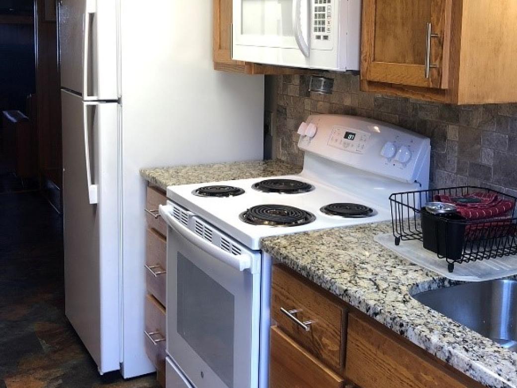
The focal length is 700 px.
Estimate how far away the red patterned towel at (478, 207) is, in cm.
184.6
